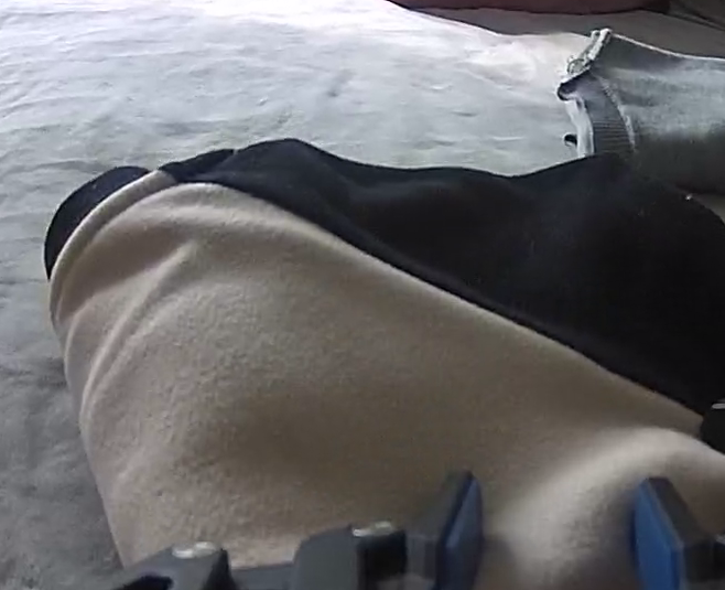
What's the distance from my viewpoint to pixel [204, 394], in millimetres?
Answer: Around 164 millimetres
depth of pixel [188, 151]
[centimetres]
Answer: Around 43.2 centimetres
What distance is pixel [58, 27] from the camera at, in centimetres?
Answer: Around 70.6 centimetres
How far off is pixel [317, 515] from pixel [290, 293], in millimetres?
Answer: Around 54 millimetres
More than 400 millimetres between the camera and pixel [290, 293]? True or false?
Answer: False
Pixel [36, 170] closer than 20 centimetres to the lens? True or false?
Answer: False
